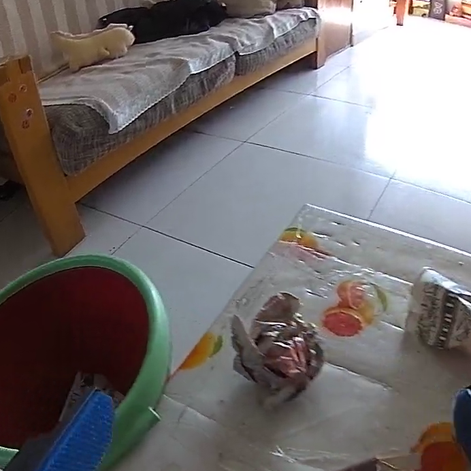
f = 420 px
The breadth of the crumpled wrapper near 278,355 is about 7.2 cm.
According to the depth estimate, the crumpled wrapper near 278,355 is 31.4 cm from the camera.
